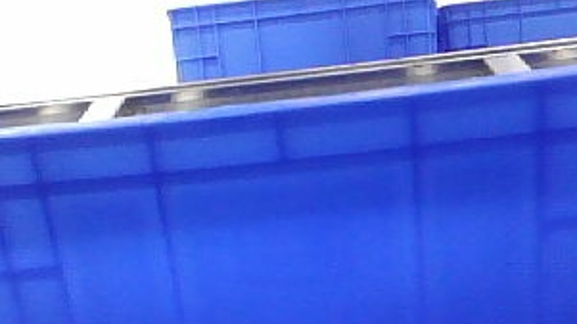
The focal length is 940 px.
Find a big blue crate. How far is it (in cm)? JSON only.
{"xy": [374, 22], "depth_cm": 153.6}
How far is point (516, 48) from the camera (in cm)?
118.7
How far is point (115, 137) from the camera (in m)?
0.504
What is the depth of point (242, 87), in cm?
118.3
